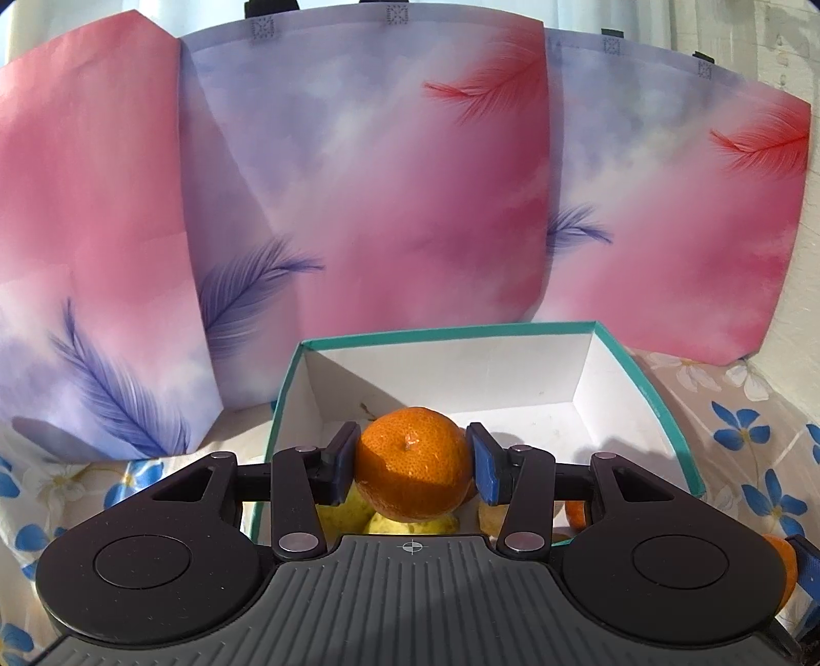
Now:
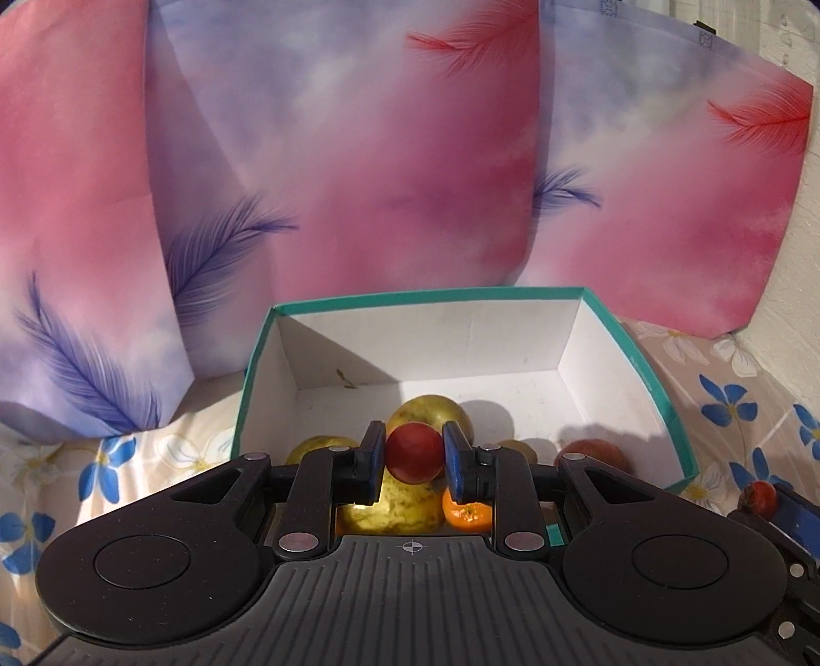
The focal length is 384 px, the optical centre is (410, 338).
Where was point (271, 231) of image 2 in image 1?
[299, 270]
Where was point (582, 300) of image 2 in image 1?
[594, 334]
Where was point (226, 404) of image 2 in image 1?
[253, 434]
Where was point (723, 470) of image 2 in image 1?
[735, 493]
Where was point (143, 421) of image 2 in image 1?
[171, 447]
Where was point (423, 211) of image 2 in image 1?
[442, 252]
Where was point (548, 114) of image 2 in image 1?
[559, 154]
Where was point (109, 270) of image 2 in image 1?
[143, 302]
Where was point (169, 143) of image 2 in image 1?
[202, 185]
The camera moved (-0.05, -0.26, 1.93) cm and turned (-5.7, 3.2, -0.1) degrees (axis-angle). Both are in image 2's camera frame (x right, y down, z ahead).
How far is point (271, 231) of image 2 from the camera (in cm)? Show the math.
Match in image 1: (299, 270)
Lens distortion: too large to triangulate
Depth by eye ≈ 32.9 cm
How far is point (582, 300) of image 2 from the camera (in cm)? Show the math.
Match in image 1: (594, 334)
Lens distortion: too large to triangulate
Depth by eye ≈ 32.5 cm
